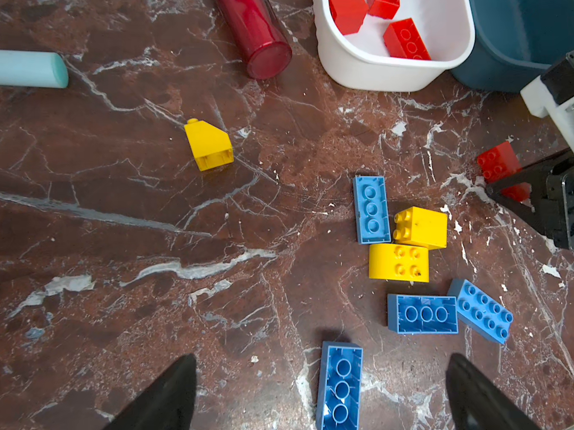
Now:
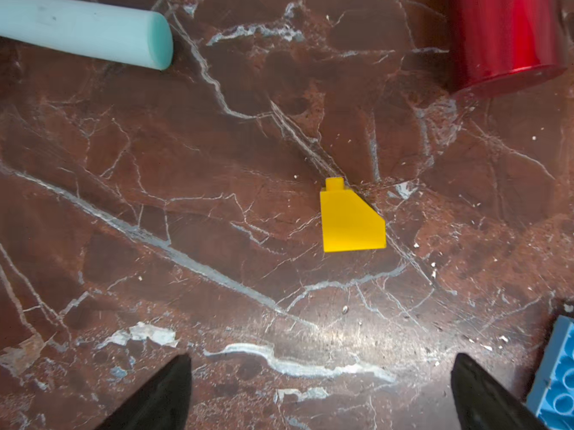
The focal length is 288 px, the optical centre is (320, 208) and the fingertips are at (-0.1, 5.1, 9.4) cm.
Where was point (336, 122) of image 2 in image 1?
[190, 103]
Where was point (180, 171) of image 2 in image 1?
[82, 152]
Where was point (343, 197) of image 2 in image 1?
[200, 126]
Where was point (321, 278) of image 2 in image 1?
[204, 199]
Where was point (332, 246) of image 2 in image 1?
[204, 165]
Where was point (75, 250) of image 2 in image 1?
out of view
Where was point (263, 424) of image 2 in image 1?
[184, 330]
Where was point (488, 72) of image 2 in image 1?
[253, 50]
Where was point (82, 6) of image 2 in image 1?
out of view
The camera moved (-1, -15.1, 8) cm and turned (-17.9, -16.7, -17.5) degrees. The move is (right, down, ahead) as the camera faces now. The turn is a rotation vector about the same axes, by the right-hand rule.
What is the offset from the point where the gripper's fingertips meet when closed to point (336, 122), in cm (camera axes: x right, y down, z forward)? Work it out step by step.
Match in image 1: (190, 103)
Lens distortion: small
Without the rotation = (190, 103) rotated by (17.9, 16.7, 17.5) degrees = (321, -30)
Shift in y = -30 − 122 = -152 px
Pixels from centre = -30 − 208 = -238 px
Depth = (focal length × move down − pixels from centre × move ahead) ÷ shift = (288 × (-15.1) − (-238) × 8) ÷ (-152) = (-4348.8 − (-1904)) ÷ (-152) = -2444.8 ÷ (-152) = 16.1 cm
Right of the camera ≈ 0.9 cm
Down from the camera ≈ -4.5 cm
From the fingertips = (right, down, depth) − fingertips = (0.9, -4.5, 16.1) − (-0.1, 5.1, 9.4) = (1.0, -9.6, 6.7) cm
Would closing now pinch that exact spot? no
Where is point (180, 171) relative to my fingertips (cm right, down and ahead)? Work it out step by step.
Match in image 1: (82, 152)
Lens distortion: small
Without the rotation = (82, 152) rotated by (17.9, 16.7, 17.5) degrees = (214, 11)
Shift in y = 11 − 171 = -160 px
Pixels from centre = 11 − 208 = -197 px
Depth = (focal length × move down − pixels from centre × move ahead) ÷ shift = (288 × (-15.1) − (-197) × 8) ÷ (-160) = (-4348.8 − (-1576)) ÷ (-160) = -2772.8 ÷ (-160) = 17.3 cm
Right of the camera = (x − centre x) × depth ÷ focal length = (180 − 320) × 17.3 ÷ 288 = -8.4 cm
Down from the camera = (y − centre y) × depth ÷ focal length = (171 − 208) × 17.3 ÷ 288 = -2.2 cm
From the fingertips = (right, down, depth) − fingertips = (-8.4, -2.2, 17.3) − (-0.1, 5.1, 9.4) = (-8.3, -7.3, 7.9) cm
Would closing now pinch that exact spot? no
